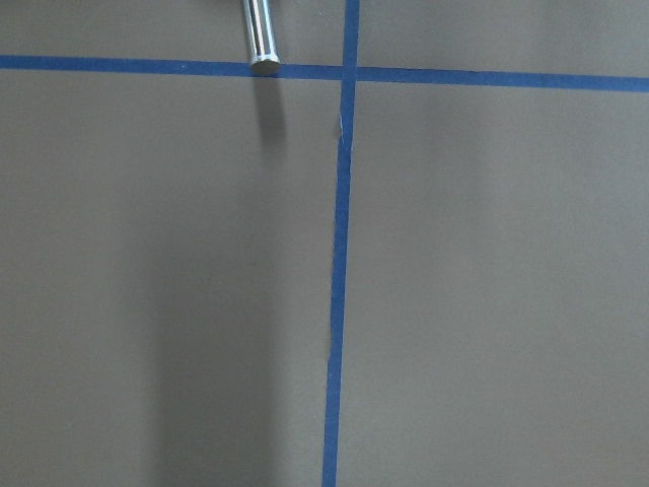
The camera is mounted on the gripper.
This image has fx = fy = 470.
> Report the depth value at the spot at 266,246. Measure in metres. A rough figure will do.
The camera is 0.34m from the spot at 266,246.
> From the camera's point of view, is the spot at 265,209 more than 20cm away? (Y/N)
Y.
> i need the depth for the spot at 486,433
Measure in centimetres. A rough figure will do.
That's 33cm.
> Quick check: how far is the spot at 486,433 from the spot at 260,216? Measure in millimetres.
Approximately 223mm.
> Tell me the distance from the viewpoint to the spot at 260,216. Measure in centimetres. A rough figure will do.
I'd say 34cm.
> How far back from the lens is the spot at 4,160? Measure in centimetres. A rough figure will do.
It's roughly 34cm from the lens.
